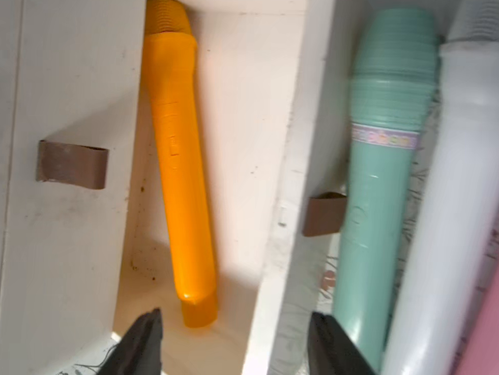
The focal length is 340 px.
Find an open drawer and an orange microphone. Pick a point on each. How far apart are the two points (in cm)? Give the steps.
Open drawer: pixel (294, 134), depth ≈ 18.0 cm
Orange microphone: pixel (178, 155), depth ≈ 26.1 cm
Difference across the image ≈ 7.7 cm
Depth difference = 26.1 - 18.0 = 8.1 cm
Distance = √(difference across the image² + depth difference²) = √(7.7² + 8.1²) = 11.2 cm
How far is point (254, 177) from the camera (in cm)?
27.4
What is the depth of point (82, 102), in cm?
20.2
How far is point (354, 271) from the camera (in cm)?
20.9
